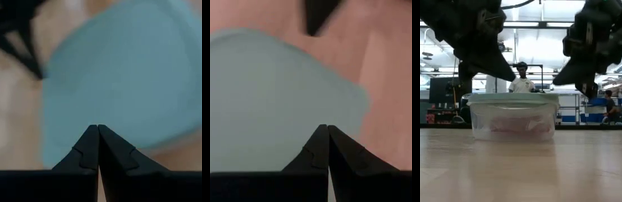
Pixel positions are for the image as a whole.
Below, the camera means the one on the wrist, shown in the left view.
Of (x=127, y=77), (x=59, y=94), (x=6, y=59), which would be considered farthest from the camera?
(x=6, y=59)

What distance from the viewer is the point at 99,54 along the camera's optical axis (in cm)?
29.0

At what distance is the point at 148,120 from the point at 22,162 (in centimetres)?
19.6

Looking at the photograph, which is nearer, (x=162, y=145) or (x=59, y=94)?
(x=162, y=145)

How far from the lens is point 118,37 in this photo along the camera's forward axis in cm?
28.5

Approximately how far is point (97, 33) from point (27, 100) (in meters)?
0.17

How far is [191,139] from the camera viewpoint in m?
0.18

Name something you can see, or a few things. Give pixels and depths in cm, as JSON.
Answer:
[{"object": "lid", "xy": [134, 79], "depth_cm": 24.0}]

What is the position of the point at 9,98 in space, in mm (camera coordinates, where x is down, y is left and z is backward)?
(-5, 190, -360)

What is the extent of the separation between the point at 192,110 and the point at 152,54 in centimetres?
9.1

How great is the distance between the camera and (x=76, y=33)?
342 millimetres

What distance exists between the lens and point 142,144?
19.7 cm

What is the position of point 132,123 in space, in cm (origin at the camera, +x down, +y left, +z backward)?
(2.6, -3.5, -21.4)

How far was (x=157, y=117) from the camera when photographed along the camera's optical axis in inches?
8.04

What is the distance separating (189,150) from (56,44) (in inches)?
11.80

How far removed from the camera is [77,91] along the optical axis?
0.911ft

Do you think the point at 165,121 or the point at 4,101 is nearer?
the point at 165,121

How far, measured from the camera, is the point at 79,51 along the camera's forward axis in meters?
0.32
